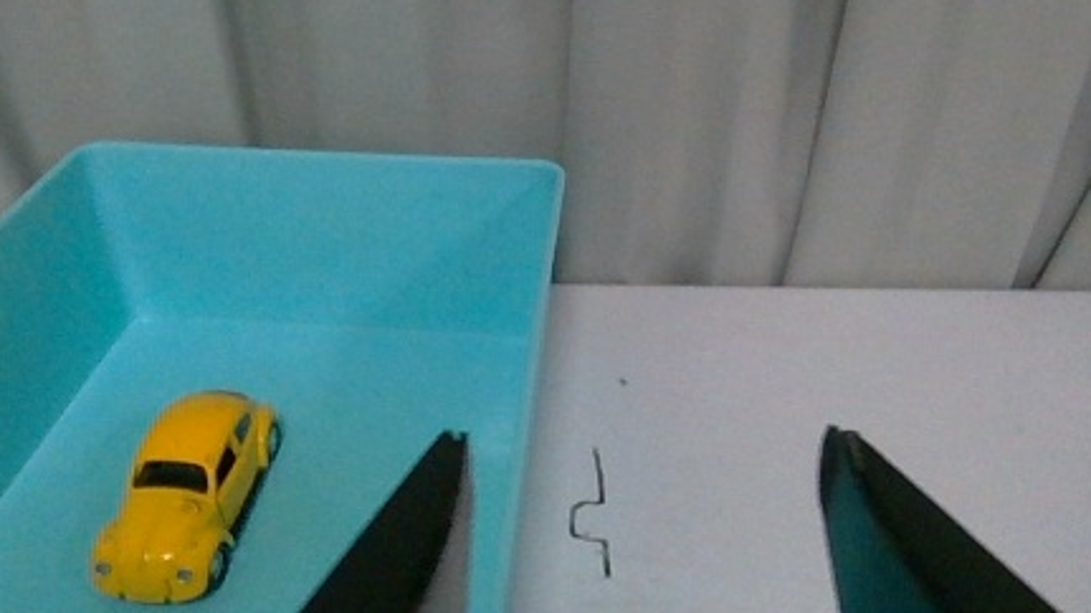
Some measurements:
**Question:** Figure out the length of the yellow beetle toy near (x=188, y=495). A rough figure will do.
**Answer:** Around 86 millimetres

